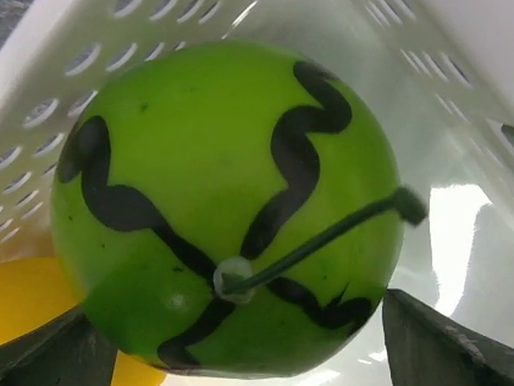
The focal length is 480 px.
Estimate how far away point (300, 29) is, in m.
0.141
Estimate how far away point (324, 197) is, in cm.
9.2
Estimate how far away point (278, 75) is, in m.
0.096
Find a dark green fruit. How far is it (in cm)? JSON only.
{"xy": [222, 152], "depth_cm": 8.8}
